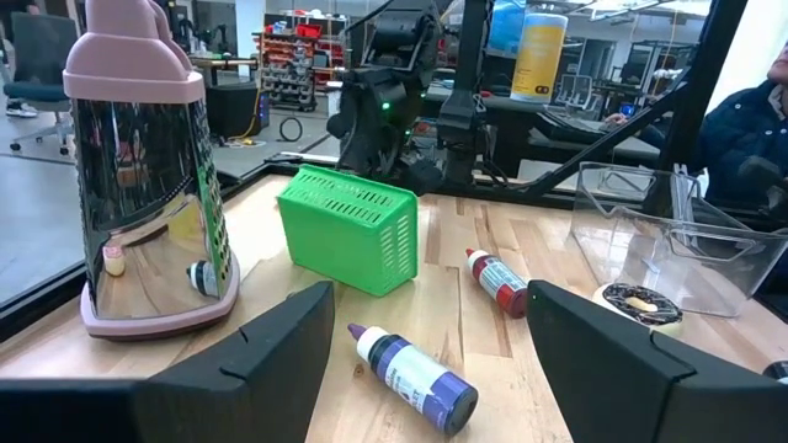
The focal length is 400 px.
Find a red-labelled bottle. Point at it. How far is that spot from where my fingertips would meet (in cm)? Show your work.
Where the fingertips would meet: at (434, 295), depth ≈ 11.0 cm
Red-labelled bottle: at (505, 284), depth ≈ 40.0 cm
Ahead = object depth - fingertip depth = 40.0 - 11.0 = 29.0 cm
Right of the fingertips ≈ 9.8 cm
Down from the fingertips ≈ 4.0 cm
Total distance = √(ahead² + right² + down²) = √(29.0² + 9.8² + 4.0²) = 30.9 cm
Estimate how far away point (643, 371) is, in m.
0.06
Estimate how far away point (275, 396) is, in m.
0.07
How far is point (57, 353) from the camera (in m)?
0.30
